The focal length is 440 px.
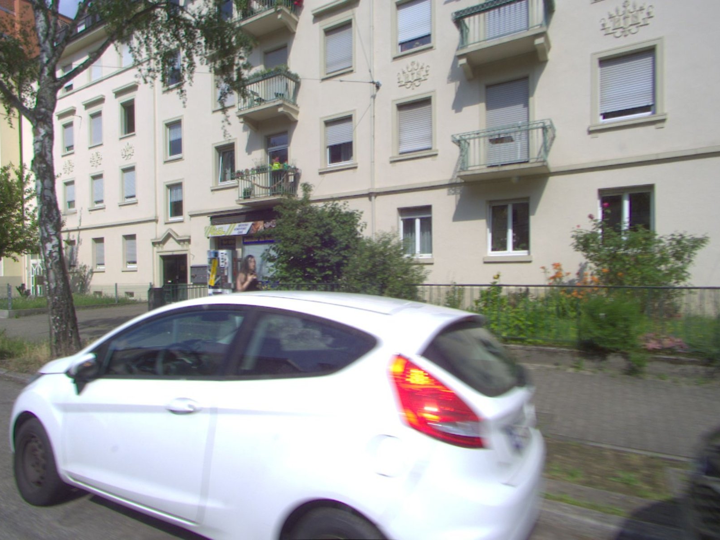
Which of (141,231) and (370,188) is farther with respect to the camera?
(141,231)

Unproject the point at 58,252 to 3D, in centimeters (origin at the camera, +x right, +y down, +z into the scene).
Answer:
(-529, -30, 754)

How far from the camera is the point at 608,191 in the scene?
38.4 ft

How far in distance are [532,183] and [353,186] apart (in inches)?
226

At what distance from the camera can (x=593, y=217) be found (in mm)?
10300

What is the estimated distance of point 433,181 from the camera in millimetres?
13818

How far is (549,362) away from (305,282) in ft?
17.8

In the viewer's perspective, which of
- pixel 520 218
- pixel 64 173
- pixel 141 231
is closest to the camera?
pixel 520 218

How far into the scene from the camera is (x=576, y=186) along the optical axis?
1188 centimetres

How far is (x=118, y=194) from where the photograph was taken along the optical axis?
73.1 ft

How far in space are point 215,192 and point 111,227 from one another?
7.96m

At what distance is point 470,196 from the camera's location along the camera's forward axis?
13234mm

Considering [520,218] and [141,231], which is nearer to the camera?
[520,218]

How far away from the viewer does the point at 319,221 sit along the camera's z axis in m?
9.92

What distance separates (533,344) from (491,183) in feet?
23.1

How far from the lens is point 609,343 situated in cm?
611

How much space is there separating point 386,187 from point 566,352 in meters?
9.13

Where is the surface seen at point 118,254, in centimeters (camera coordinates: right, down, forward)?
(-1251, -79, 2231)

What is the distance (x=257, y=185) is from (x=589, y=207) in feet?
36.5

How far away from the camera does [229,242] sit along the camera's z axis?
1854 centimetres

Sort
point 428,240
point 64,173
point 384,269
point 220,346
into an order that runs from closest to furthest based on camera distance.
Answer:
point 220,346 < point 384,269 < point 428,240 < point 64,173

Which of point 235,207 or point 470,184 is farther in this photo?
point 235,207

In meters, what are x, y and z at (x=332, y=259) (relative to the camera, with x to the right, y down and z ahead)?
(-0.61, -0.22, 9.82)
